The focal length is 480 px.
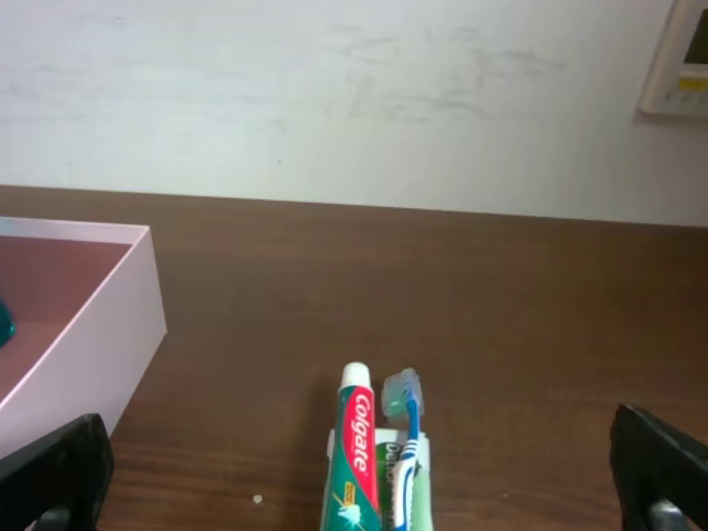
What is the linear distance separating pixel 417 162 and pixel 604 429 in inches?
21.06

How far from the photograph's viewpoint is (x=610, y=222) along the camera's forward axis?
635 millimetres

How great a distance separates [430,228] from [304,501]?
1.259 feet

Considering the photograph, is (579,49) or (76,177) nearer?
(579,49)

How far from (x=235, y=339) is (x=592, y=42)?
1.590 feet

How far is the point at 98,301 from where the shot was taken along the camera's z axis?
0.863ft

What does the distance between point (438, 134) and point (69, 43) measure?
1.418 ft

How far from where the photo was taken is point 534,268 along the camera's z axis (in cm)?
51.3

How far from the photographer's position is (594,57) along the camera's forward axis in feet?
1.75

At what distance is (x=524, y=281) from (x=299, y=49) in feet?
1.14

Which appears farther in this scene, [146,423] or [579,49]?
[579,49]

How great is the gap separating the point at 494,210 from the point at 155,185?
0.44 meters

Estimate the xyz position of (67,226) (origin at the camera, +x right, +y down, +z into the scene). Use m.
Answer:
(-0.201, -0.027, 0.332)

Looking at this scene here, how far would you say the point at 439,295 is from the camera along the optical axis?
1.498ft

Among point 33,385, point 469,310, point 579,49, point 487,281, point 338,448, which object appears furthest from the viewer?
point 579,49

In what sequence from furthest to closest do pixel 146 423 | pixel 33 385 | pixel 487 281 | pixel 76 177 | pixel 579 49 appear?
pixel 76 177, pixel 579 49, pixel 487 281, pixel 146 423, pixel 33 385

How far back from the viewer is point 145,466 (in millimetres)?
276

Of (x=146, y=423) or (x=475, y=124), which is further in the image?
(x=475, y=124)

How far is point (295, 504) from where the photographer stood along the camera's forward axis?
0.26m

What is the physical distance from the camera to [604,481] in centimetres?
8.8

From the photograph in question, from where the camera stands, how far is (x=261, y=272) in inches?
18.49

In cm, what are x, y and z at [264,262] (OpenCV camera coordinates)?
(-9.1, -0.3, 48.7)

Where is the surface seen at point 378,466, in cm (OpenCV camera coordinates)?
(1.3, 10.5, 25.4)
